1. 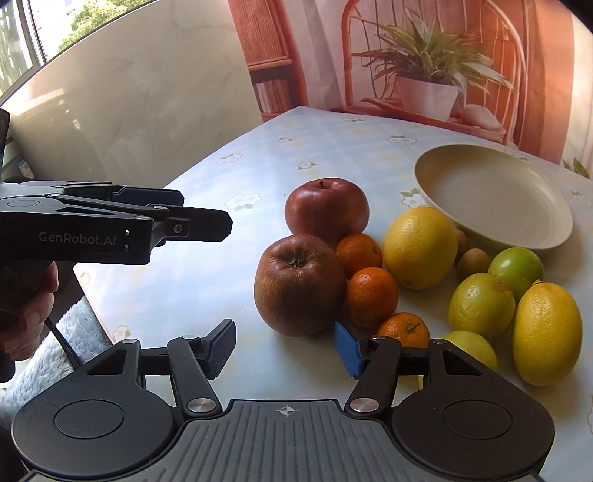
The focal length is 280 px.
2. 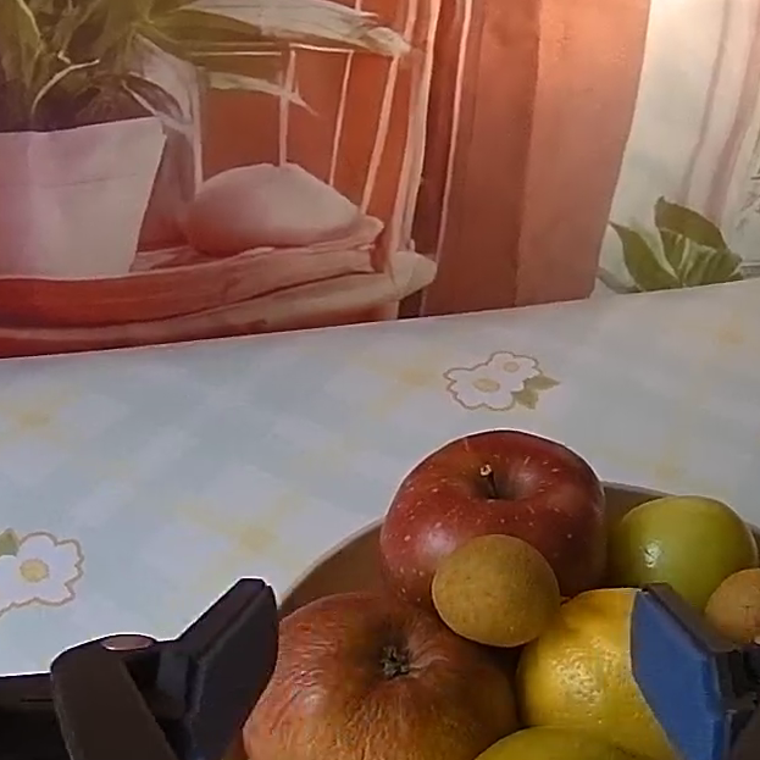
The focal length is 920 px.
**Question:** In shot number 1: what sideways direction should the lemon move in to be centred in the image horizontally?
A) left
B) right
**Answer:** A

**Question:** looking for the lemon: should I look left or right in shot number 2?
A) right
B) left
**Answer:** A

